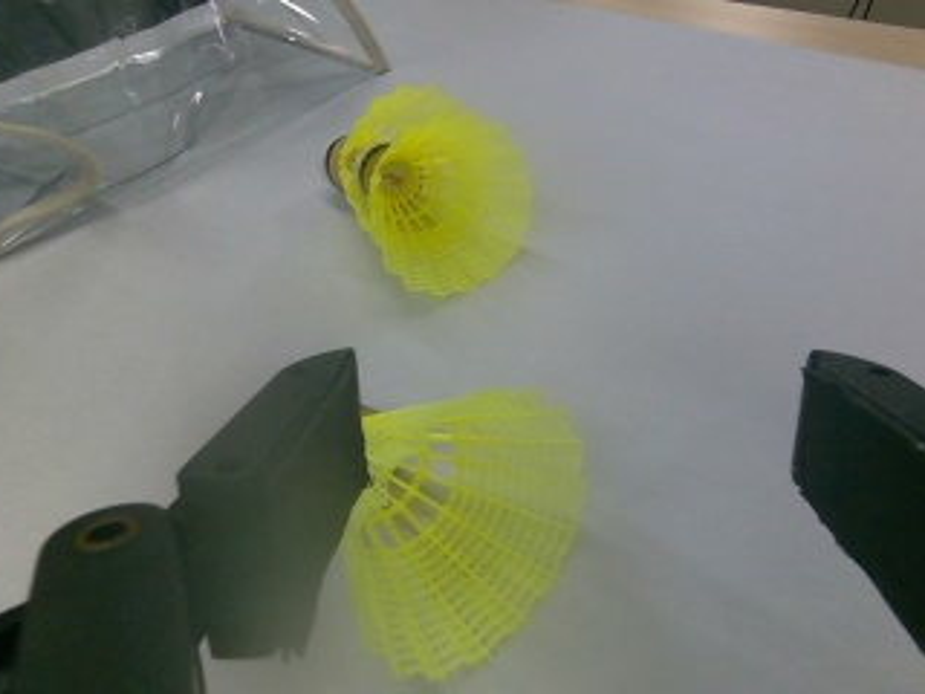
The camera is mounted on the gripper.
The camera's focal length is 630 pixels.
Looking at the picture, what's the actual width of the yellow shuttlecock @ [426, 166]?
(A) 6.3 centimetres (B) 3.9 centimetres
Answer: A
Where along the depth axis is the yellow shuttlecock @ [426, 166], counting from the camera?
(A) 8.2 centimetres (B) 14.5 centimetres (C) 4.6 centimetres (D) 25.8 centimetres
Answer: D
